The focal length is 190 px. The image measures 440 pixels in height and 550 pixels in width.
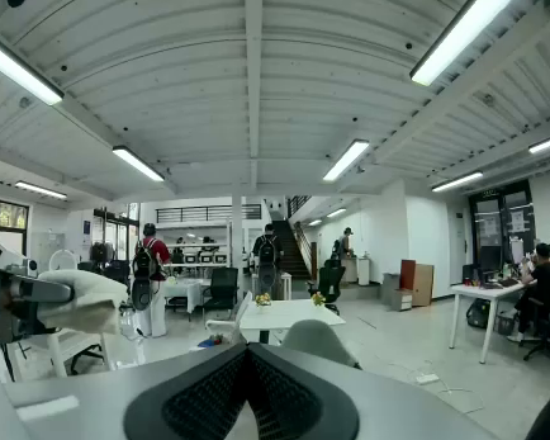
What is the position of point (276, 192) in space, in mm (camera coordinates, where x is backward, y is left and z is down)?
(-4603, -49, -666)

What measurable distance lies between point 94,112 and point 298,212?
212.67 inches

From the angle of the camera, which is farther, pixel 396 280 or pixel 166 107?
pixel 396 280

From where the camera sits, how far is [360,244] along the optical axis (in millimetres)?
5624

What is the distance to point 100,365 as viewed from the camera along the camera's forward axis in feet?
3.811

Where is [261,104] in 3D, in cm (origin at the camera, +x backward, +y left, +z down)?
(-209.6, 12.6, -133.4)

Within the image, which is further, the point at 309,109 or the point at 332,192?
the point at 332,192

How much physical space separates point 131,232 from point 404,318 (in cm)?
662.3

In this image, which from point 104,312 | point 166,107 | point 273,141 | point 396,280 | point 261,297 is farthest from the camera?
point 396,280

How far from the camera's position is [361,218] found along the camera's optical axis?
5.649 m

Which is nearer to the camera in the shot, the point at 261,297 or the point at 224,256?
the point at 261,297

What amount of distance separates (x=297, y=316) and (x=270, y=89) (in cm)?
216.4

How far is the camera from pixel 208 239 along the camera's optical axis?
13.498ft

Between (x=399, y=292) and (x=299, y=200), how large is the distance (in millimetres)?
3805

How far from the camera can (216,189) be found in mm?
4454

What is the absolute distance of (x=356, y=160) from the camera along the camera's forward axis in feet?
11.544

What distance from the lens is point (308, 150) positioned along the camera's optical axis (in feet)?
10.355

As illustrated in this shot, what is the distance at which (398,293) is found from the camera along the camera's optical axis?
3.355 metres

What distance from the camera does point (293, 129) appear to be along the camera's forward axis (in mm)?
2622

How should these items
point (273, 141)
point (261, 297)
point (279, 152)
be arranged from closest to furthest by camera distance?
point (261, 297) → point (273, 141) → point (279, 152)

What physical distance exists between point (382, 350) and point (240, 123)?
3.346 metres

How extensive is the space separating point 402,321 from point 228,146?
13.312 feet

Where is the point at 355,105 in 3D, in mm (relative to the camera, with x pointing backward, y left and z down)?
(-2118, -966, -1365)
